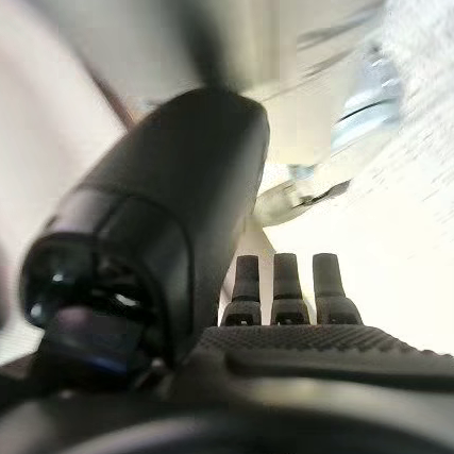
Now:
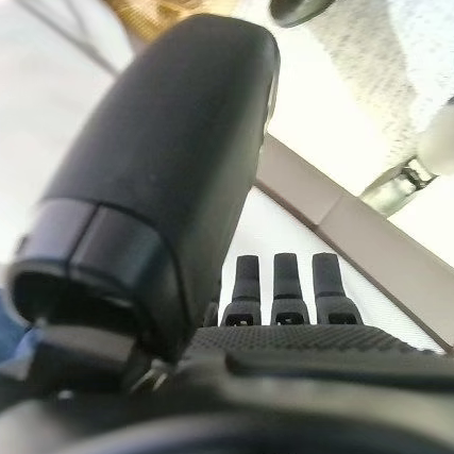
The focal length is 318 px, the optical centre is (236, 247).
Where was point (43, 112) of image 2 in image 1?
out of view
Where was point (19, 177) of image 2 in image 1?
out of view
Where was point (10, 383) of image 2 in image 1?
on the gripper
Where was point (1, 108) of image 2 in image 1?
out of view
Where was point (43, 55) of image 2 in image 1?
out of view
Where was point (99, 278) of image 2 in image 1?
on the gripper
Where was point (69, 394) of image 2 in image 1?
on the gripper
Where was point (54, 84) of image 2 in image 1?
out of view
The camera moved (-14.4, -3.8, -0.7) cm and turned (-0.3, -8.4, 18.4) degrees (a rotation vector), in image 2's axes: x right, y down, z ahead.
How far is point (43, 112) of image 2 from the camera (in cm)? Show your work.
Match in image 1: out of view, so can't triangulate
Depth by eye ≈ 44.6 cm
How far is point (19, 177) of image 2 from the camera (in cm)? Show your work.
Match in image 1: out of view, so can't triangulate
Depth by eye ≈ 41.4 cm
